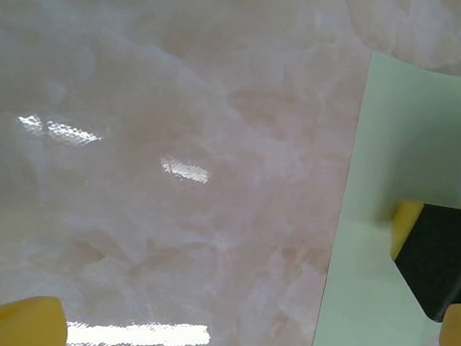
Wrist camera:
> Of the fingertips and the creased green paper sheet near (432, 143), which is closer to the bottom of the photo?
the fingertips
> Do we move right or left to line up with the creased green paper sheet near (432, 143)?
right
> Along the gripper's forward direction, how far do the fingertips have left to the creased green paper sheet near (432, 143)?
roughly 15.9 centimetres
